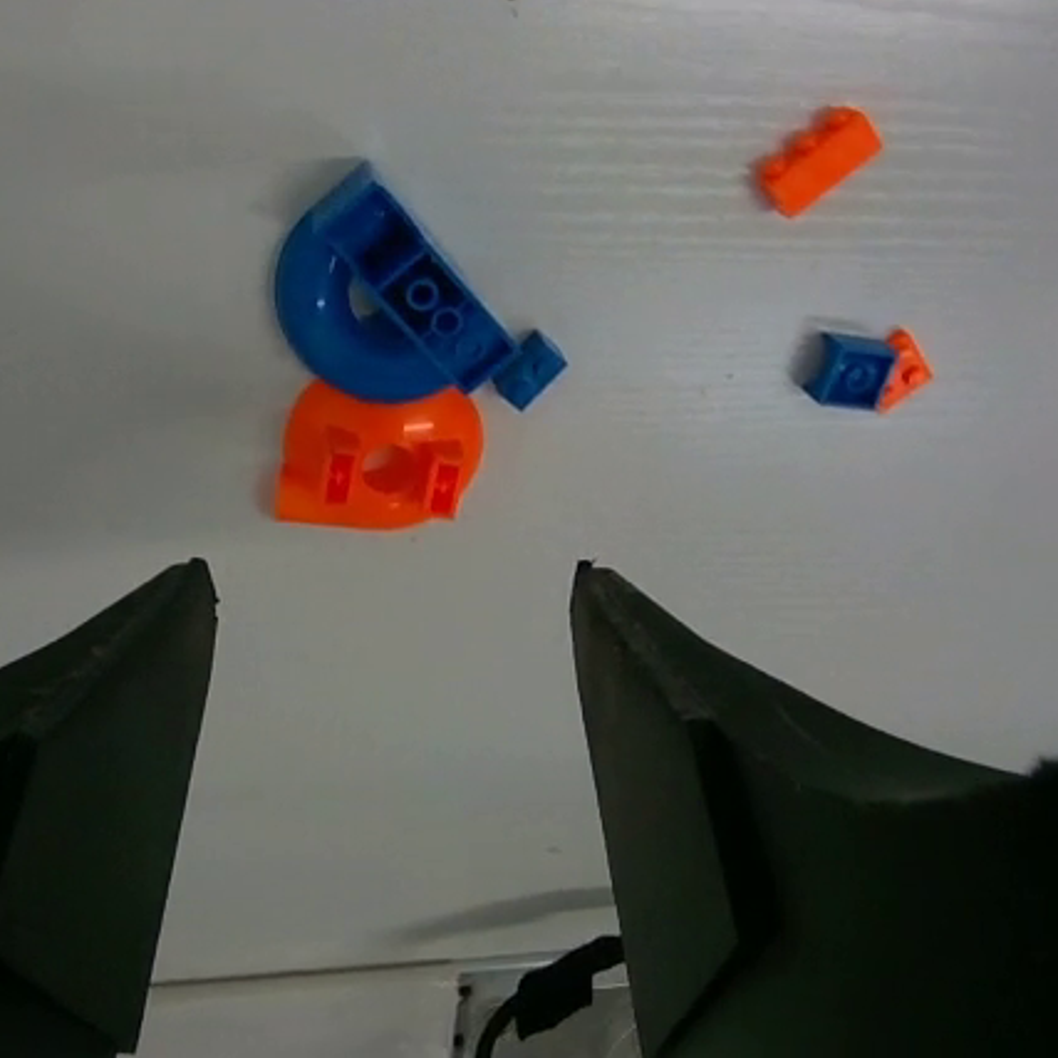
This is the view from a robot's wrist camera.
Q: Rotating the image by a full turn, which half holds the small blue lego at pixel (851, 377), right or left?
A: right
Q: Which side of centre would the orange lego at pixel (828, 152) appear on in a copy of this photo wrongly mirrored left-to-right once, left or right?
A: left
